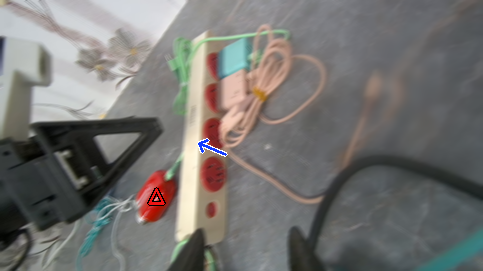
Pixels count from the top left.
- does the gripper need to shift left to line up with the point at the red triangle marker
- Yes
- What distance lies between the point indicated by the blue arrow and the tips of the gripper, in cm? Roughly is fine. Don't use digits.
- Thirteen centimetres
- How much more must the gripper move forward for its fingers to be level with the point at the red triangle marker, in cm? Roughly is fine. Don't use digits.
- Fourteen centimetres
